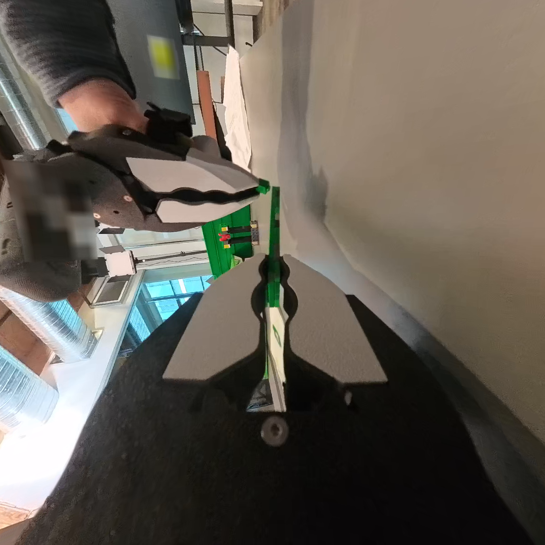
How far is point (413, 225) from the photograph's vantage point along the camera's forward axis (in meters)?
0.084

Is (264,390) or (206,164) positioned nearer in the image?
(206,164)

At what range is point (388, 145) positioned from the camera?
9.1 centimetres

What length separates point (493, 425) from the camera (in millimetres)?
65

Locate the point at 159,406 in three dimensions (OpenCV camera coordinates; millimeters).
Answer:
(-28, 34, 57)

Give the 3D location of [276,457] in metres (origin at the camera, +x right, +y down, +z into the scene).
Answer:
(0.001, 0.037, 0.046)

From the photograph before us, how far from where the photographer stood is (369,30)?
93 millimetres

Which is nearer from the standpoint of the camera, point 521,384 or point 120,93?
point 521,384

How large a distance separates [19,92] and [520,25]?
422.0cm

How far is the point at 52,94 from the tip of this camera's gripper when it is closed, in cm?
21.7

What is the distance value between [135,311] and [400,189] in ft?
17.382

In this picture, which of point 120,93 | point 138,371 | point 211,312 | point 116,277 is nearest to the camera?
point 138,371

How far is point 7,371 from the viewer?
81.79 inches

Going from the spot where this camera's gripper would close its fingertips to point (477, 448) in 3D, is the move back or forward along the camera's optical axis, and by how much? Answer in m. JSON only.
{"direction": "back", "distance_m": 0.074}

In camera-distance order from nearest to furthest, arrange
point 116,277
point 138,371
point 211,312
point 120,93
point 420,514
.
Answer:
point 420,514 < point 138,371 < point 211,312 < point 120,93 < point 116,277

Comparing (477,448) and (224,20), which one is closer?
(477,448)

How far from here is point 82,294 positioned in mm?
3620

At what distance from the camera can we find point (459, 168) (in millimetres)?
65

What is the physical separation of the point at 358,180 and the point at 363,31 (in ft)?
0.193

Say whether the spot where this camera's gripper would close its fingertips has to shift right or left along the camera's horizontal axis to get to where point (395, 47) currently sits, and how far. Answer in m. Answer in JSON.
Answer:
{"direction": "right", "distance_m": 0.043}

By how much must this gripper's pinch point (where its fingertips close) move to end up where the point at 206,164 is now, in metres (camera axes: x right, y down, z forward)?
(-0.047, -0.069, 0.020)

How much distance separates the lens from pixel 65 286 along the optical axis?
0.496ft

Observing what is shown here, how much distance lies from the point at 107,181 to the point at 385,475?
216 millimetres

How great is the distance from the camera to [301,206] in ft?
0.665

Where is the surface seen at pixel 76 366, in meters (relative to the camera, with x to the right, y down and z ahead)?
(-2.482, 1.190, 2.891)

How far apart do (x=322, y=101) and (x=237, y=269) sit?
0.116 meters

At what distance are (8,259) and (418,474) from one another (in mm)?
198
